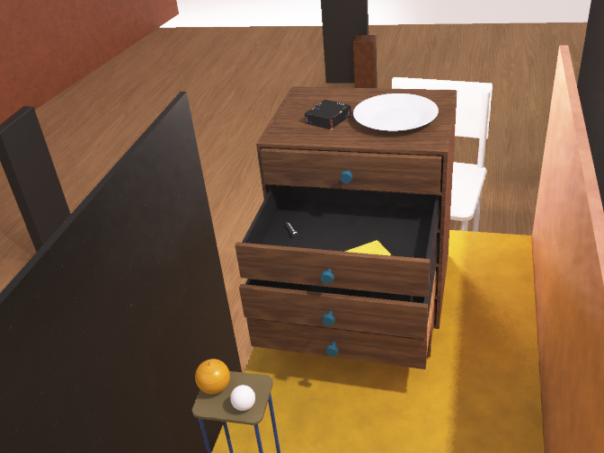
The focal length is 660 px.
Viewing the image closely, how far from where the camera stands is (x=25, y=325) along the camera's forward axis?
1.303 meters

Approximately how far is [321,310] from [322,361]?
27.6 centimetres

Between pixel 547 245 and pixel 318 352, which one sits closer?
pixel 318 352

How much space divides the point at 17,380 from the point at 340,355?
0.673 m

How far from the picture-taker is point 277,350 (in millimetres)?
1667

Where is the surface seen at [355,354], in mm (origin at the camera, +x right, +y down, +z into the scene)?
(118, 282, 1463)

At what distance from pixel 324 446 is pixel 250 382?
0.333 meters

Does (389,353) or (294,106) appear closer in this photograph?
(389,353)

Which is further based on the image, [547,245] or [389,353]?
[547,245]

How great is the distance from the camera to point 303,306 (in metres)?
1.404

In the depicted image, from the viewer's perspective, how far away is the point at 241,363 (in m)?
2.739

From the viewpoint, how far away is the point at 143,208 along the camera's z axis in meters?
1.752

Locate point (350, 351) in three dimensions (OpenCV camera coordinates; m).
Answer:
(0.106, 0.276, 1.462)

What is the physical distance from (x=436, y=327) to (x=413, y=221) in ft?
1.035

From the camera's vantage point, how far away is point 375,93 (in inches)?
65.33

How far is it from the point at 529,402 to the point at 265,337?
0.603 metres

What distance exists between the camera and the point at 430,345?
1574mm

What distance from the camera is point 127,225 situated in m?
1.673

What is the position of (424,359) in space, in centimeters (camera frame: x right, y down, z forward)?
(26.1, 28.2, 141.8)

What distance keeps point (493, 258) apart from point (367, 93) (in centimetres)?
61.5

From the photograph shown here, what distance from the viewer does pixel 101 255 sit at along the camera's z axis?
5.123 ft
